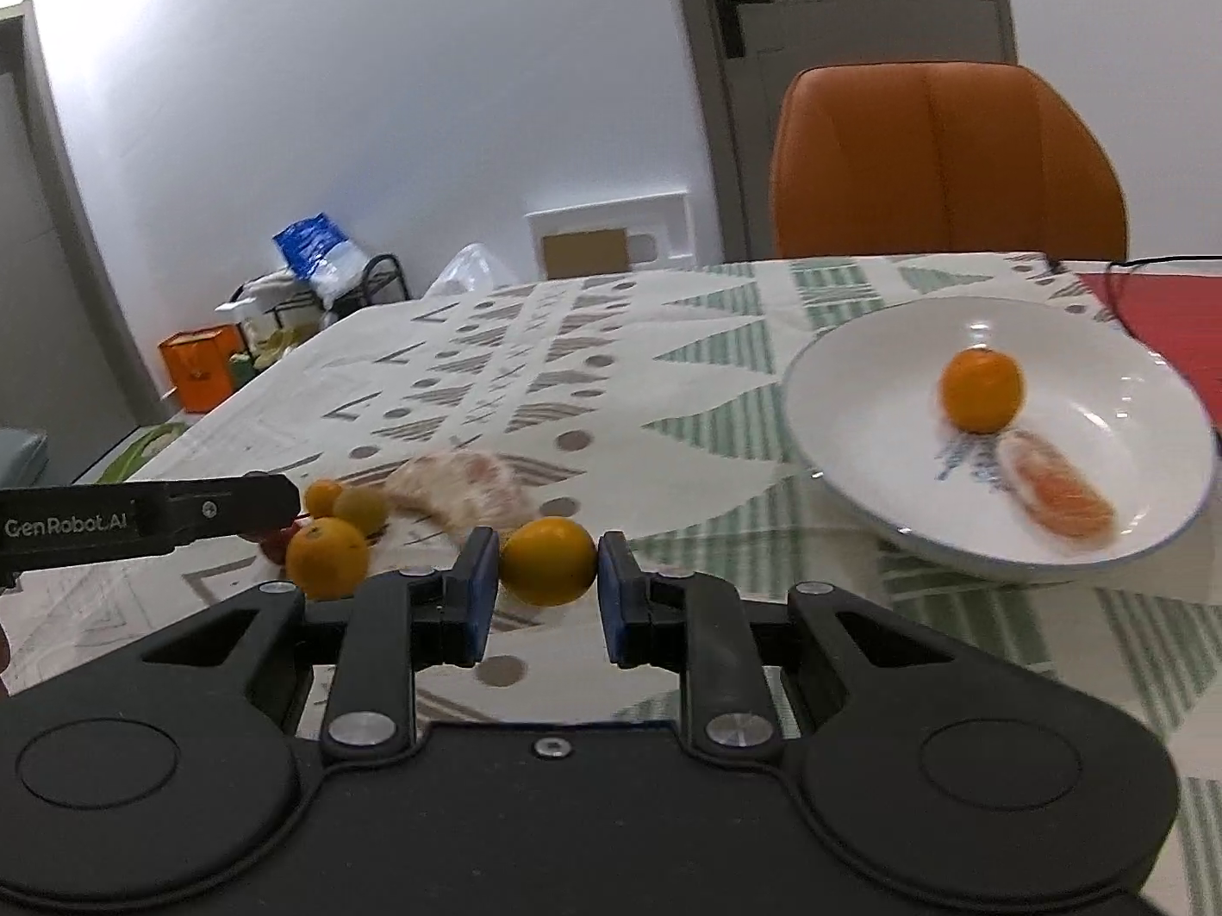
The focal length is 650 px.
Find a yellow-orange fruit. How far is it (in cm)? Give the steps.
Position in the image: (548, 560)
Opposite edges: (548, 516), (548, 607)
Size in pixels = 607 - 516 = 91 px
Real size ≈ 1.8 cm
Distance from the camera = focal length × real size / size in pixels = 650 × 1.8 / 91 = 12.9 cm
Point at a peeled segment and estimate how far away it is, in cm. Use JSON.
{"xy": [1056, 482], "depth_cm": 19.0}
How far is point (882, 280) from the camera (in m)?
0.434
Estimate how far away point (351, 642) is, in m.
0.073
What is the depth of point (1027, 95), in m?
0.574
